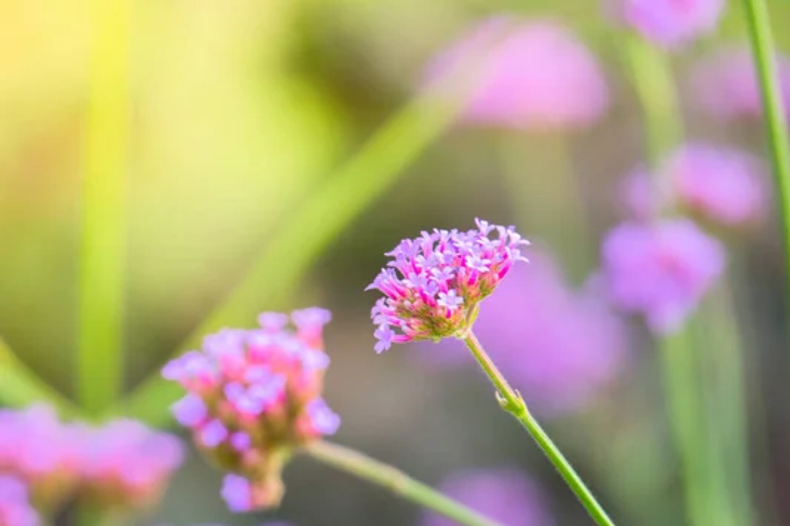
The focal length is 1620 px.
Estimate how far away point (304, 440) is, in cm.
32.0
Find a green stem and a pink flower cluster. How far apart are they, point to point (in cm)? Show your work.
Green stem: pixel (454, 511), depth ≈ 29.9 cm
Pink flower cluster: pixel (255, 400), depth ≈ 31.7 cm
Gap across the image ≈ 4.3 cm
Depth gap = 31.7 - 29.9 = 1.8 cm
Total distance = √(gap across the image² + depth gap²) = √(4.3² + 1.8²) = 4.7 cm
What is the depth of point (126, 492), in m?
0.428
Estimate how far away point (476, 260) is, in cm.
26.8
